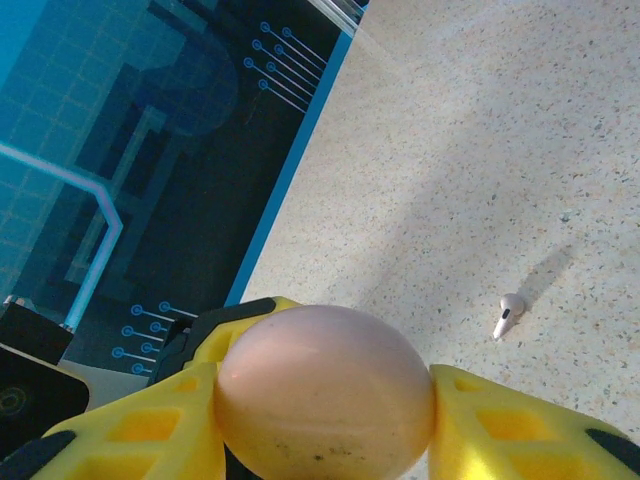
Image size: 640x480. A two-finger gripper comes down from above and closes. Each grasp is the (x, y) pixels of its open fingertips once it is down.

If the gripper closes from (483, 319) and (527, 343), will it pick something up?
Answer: Yes

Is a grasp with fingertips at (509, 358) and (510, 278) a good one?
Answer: Yes

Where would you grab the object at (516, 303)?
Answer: [[491, 303], [527, 330]]

